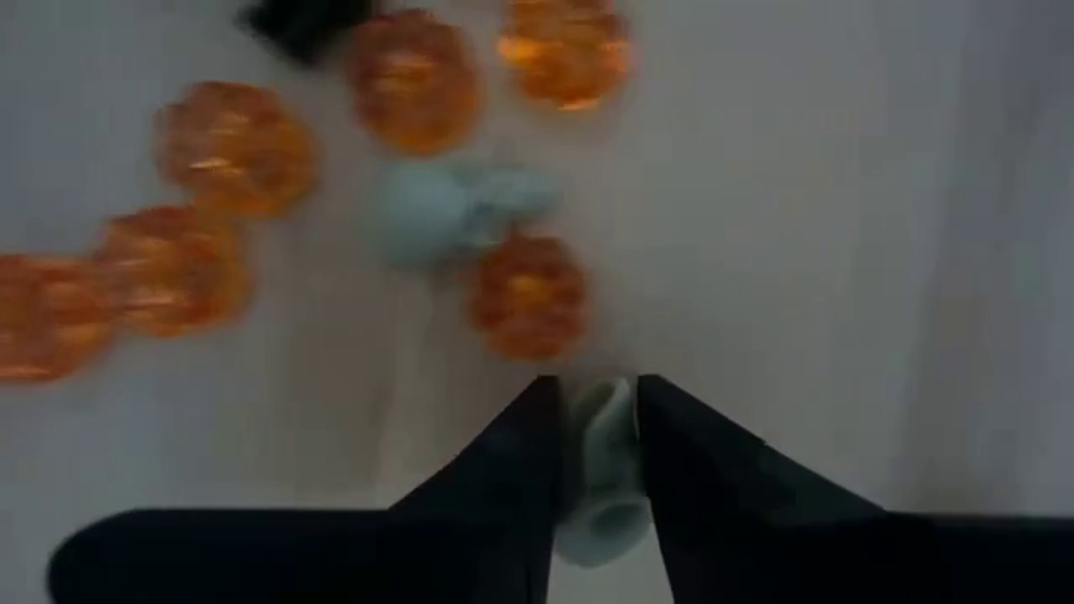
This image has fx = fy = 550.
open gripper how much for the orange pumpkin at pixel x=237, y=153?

approximately 2.8 centimeters

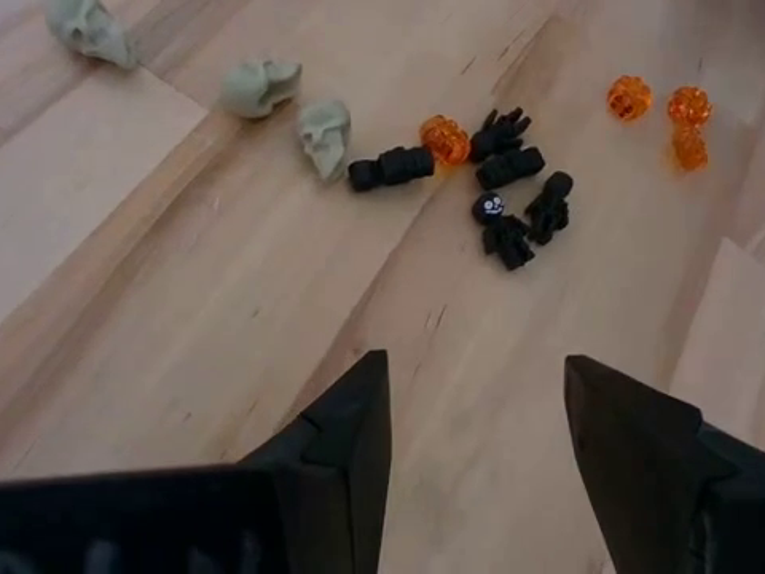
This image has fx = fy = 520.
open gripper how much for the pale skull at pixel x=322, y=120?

approximately 1.8 centimeters

